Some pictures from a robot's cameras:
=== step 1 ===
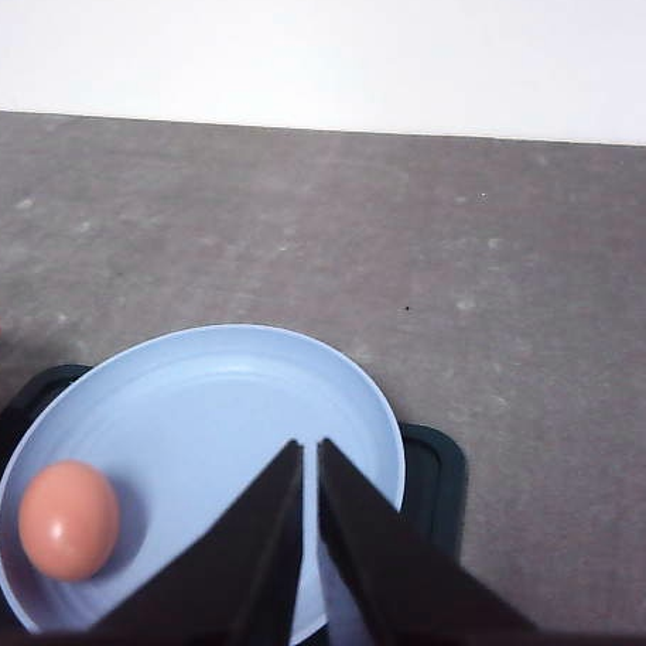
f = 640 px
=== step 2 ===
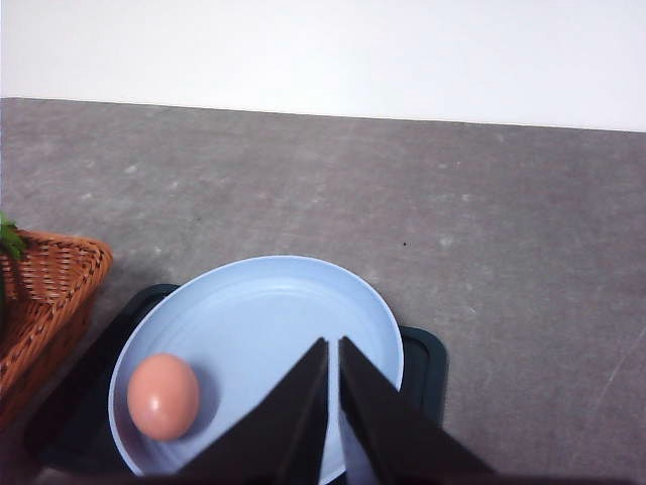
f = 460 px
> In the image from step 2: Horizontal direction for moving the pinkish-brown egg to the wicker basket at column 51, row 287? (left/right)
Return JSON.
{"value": "left"}
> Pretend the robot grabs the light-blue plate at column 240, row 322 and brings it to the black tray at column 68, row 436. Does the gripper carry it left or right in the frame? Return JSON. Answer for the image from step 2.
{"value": "left"}
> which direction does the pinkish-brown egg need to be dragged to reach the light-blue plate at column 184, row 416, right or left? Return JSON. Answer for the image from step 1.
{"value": "right"}
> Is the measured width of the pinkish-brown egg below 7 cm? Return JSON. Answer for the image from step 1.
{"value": true}
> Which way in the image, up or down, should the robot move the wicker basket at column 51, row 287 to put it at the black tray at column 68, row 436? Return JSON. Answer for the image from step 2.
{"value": "down"}
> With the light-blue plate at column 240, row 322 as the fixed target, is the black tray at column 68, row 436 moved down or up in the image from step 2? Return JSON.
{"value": "up"}
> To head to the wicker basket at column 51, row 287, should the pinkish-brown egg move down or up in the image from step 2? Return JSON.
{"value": "up"}
